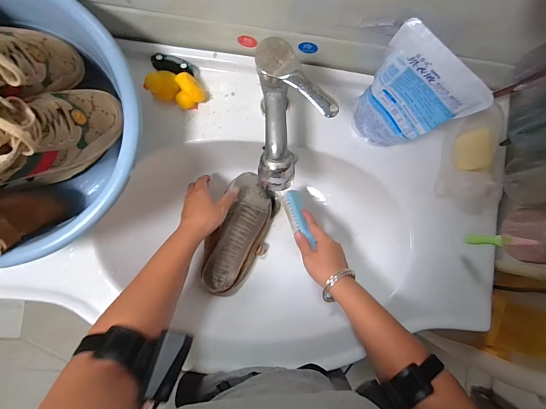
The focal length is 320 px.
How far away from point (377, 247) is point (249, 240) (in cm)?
23.8

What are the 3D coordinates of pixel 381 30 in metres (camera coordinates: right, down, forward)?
(0.143, -0.229, 0.407)

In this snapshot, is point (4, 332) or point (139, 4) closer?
point (139, 4)

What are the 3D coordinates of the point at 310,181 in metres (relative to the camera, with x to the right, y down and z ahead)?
(0.079, -0.047, 0.648)

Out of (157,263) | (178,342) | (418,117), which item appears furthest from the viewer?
(157,263)

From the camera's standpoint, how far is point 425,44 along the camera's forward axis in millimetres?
337

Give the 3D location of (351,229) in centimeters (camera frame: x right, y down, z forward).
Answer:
(15.5, 4.9, 61.5)

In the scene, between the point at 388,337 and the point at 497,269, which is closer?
the point at 388,337

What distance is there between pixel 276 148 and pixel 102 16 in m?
0.30

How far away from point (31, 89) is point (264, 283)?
1.428 ft

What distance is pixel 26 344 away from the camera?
4.408 ft

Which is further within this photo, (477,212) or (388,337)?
(477,212)

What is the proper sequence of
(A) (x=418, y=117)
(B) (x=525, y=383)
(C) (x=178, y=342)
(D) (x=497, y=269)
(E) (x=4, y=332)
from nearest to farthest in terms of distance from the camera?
(C) (x=178, y=342), (A) (x=418, y=117), (D) (x=497, y=269), (B) (x=525, y=383), (E) (x=4, y=332)

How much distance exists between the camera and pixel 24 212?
420 mm

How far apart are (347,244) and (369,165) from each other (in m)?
0.17

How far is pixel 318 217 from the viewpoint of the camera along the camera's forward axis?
25.98 inches

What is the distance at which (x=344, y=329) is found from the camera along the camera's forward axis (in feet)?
1.72

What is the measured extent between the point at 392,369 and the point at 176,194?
1.430 feet

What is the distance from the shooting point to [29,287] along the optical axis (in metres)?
0.53

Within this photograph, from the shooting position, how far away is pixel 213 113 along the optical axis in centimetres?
53.2

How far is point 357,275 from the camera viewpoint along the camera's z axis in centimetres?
61.4

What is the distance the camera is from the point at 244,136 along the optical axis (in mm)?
537

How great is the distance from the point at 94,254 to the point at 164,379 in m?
0.27
